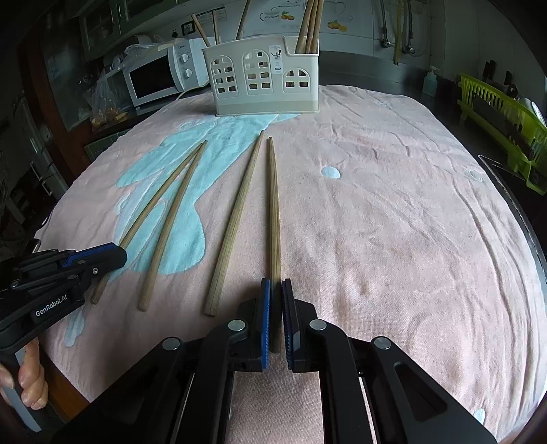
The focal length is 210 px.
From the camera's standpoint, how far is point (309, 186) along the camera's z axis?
0.186 metres

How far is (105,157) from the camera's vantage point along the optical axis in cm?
32.8

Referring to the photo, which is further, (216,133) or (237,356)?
(216,133)

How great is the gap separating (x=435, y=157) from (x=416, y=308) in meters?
0.221

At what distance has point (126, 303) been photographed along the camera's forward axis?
127 millimetres

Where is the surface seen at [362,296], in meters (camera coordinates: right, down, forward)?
(0.056, 0.040, 0.118)

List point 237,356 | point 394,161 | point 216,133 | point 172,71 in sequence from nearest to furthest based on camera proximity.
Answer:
point 237,356, point 394,161, point 216,133, point 172,71

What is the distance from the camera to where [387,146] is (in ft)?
0.735

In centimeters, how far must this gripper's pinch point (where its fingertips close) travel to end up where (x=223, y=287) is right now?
3.3

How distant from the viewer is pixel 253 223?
0.165 m

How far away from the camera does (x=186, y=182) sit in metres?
0.209

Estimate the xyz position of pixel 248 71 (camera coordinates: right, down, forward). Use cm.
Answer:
(-3.9, -26.2, 26.7)

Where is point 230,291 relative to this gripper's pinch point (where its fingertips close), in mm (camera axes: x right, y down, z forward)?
(-28, 2, 0)

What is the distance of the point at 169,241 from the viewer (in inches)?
6.41

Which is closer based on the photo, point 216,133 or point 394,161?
point 394,161

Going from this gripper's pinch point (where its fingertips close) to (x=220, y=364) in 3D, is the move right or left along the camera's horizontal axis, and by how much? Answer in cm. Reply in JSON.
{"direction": "left", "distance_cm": 1.8}

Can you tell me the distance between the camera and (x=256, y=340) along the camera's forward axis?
74mm

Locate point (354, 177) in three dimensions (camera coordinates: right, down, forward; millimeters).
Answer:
(79, -54, 190)

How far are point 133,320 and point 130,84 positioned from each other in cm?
114.9

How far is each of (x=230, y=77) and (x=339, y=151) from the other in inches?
9.15

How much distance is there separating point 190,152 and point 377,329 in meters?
0.287

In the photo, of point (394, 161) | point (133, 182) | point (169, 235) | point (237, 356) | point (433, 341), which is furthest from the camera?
point (133, 182)

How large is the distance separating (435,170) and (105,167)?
1.747ft

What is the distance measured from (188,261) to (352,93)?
512 mm

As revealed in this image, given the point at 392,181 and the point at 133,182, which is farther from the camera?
the point at 133,182

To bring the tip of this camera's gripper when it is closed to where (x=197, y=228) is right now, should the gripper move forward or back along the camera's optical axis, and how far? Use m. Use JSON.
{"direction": "forward", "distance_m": 0.040}

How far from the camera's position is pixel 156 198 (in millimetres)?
203
